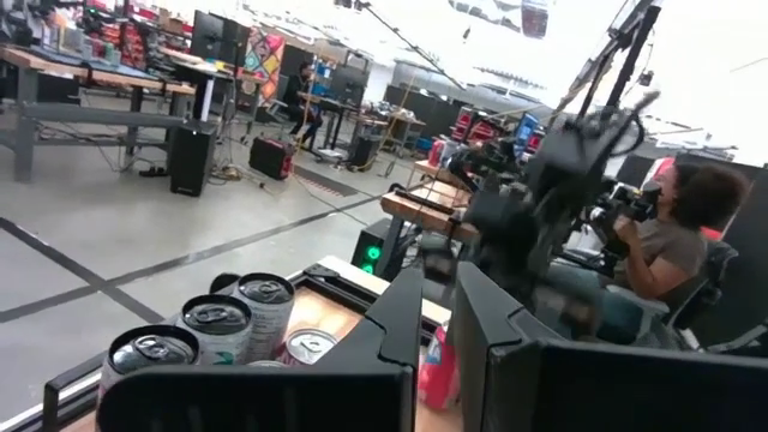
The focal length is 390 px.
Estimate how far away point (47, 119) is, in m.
2.886
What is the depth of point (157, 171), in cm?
368.4
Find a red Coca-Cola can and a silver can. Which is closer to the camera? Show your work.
Red Coca-Cola can: at (438, 371), depth: about 56.0 cm
Silver can: at (214, 318), depth: about 30.5 cm
Depths: 30.5 < 56.0
Closer to the camera: silver can
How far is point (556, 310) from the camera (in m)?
0.339
